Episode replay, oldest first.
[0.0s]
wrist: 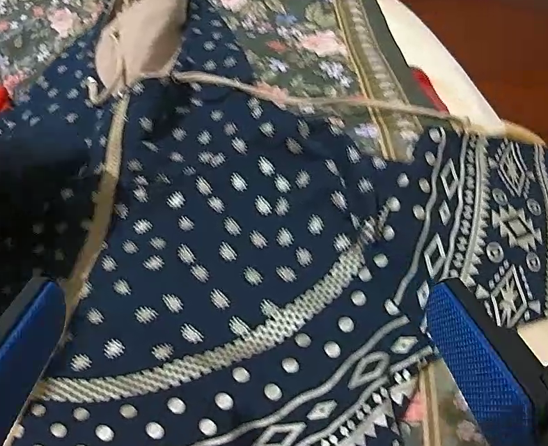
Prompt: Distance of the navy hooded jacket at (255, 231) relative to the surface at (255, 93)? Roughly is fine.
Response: About 5 in.

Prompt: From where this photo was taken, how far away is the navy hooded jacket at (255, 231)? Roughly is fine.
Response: About 12 in.

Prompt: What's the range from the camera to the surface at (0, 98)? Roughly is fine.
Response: About 16 in.

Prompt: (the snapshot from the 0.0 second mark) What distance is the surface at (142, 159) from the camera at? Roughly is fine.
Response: About 12 in.

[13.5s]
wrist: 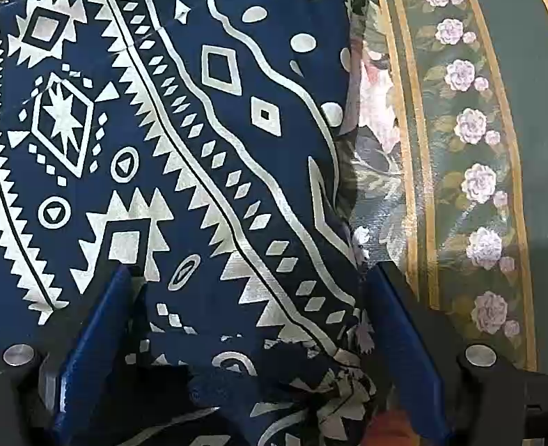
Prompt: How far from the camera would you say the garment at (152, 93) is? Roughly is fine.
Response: About 5 in.

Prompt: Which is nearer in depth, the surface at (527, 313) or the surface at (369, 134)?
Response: The surface at (527, 313).

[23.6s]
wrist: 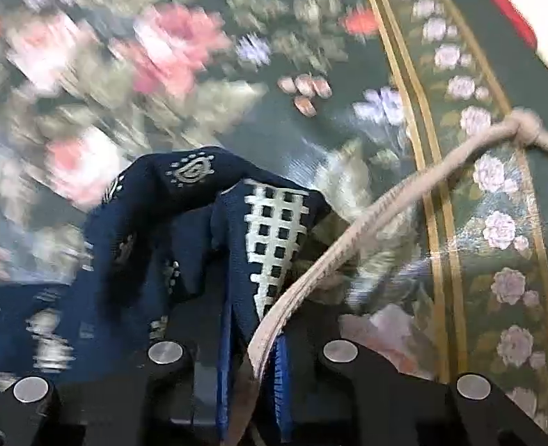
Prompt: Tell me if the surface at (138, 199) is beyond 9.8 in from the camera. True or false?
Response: False.

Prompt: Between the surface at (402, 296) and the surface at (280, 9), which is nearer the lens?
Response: The surface at (402, 296).

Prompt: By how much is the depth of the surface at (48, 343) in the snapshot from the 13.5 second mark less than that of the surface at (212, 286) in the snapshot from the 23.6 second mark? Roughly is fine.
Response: 1 in.

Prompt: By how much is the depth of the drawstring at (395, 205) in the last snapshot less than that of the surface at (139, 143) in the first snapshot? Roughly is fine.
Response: 8 in.

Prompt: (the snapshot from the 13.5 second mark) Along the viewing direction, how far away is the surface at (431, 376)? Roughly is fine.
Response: About 3 in.

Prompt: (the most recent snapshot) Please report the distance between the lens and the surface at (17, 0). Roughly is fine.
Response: About 7 in.

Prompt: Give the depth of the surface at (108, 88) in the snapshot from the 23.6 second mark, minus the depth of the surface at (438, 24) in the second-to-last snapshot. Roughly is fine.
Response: 2 in.

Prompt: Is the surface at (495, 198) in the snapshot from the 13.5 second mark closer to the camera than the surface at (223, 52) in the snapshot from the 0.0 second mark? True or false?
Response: True.

